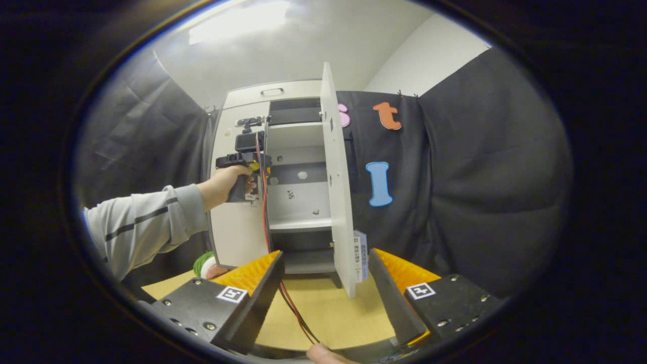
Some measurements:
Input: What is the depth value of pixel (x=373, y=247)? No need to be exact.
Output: 95cm.
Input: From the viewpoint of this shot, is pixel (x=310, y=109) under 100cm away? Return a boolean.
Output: True
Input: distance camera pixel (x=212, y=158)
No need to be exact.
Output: 52cm.
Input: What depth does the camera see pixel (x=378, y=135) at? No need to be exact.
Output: 98cm.
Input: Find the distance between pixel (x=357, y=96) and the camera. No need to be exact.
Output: 105cm.
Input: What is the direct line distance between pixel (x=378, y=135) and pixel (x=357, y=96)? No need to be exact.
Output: 42cm.
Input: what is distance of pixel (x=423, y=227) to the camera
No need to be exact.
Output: 95cm.
